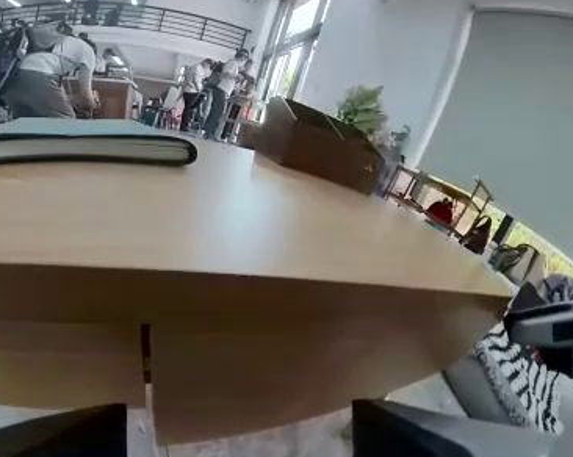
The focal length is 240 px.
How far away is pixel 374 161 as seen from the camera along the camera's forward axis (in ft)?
1.399

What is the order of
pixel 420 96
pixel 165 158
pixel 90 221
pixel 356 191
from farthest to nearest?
pixel 420 96, pixel 356 191, pixel 165 158, pixel 90 221

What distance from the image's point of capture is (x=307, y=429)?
1.280 feet

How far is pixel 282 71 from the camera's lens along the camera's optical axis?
4.634m

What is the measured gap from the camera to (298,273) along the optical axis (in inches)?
2.26

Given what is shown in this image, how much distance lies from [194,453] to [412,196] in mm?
2416

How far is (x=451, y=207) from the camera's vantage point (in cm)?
173.4

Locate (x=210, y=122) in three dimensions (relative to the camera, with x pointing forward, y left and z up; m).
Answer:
(3.466, 1.090, 1.656)

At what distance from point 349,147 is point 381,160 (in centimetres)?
7.3

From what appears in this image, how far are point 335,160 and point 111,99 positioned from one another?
2104 mm

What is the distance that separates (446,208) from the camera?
1757mm

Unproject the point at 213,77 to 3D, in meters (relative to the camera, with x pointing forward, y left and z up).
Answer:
(3.214, 0.958, 2.263)

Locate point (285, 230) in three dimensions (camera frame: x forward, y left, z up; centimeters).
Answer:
(8.4, 0.0, -0.1)

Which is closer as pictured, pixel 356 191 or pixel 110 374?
pixel 110 374

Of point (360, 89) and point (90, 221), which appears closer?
point (90, 221)

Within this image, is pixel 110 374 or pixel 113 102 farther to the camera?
pixel 113 102

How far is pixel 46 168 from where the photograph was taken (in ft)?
0.235

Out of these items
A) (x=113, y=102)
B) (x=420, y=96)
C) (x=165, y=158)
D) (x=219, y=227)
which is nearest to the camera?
(x=219, y=227)

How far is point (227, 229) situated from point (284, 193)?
0.087m

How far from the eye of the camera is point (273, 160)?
38.9 cm

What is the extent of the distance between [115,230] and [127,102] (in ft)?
7.514

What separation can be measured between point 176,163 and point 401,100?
2.595m

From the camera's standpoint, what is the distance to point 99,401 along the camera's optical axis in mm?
82
